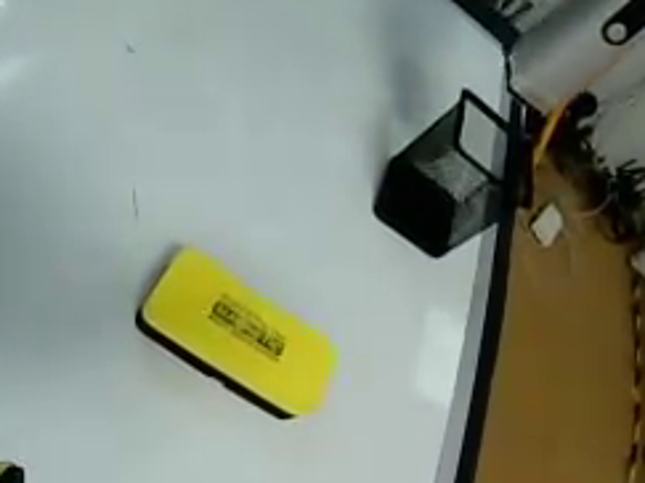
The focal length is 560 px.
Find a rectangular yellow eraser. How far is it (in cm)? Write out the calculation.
Pixel: (203, 314)
Edges: (157, 282), (325, 394)
Span in the image = sqrt((325 - 157)**2 + (394 - 282)**2) = 202 px
Actual span ~ 11.1 cm
Distance from the camera = focal length * actual span / span in the image = 560 * 11.1 / 202 = 30.8 cm
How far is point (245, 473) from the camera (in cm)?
28.3
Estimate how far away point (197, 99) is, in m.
0.383
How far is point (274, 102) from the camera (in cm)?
42.6
